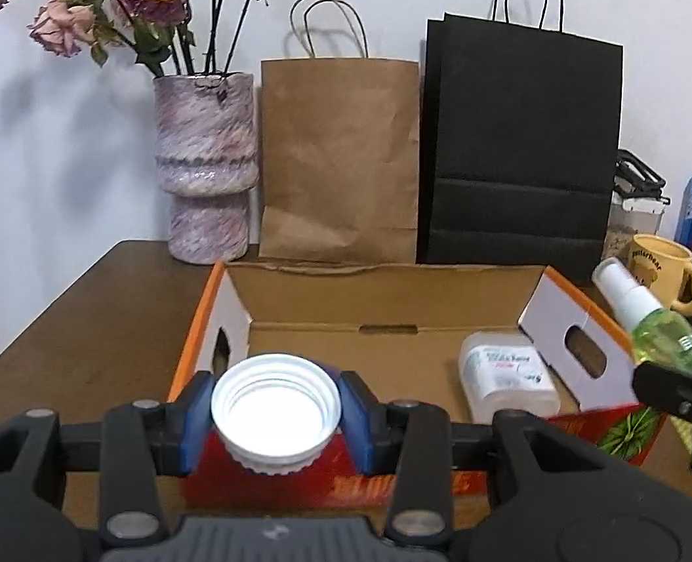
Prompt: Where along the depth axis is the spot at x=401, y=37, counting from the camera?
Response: Somewhere near 62.4 cm.

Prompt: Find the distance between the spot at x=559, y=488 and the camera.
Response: Close to 6.9 cm.

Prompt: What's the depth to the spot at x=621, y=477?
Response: 7.0 cm, roughly.

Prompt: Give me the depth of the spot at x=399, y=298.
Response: The camera is 48.6 cm from the spot at x=399, y=298.

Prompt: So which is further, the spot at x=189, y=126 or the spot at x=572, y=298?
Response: I'd go with the spot at x=189, y=126.

